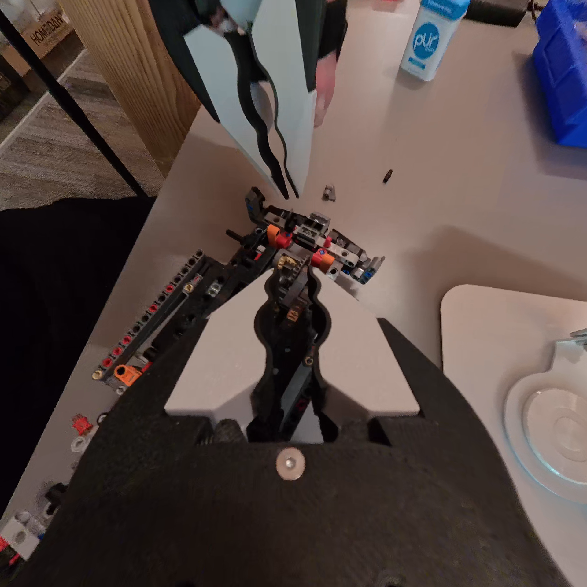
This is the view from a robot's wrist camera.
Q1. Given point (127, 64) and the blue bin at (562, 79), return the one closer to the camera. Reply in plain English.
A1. The blue bin at (562, 79) is nearer the lens.

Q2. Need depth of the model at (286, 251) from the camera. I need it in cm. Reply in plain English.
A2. Around 19.0 centimetres.

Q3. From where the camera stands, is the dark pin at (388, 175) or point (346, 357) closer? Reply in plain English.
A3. Point (346, 357) is the nearer one.

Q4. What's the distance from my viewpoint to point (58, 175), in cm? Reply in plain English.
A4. The depth is 124.0 centimetres.

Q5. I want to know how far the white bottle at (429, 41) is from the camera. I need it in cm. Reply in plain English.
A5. Looks like 30.4 centimetres.

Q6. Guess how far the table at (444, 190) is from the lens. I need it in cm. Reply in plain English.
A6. Depth: 27.4 centimetres.

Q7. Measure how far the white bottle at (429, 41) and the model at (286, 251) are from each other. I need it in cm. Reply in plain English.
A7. Roughly 34.8 centimetres.

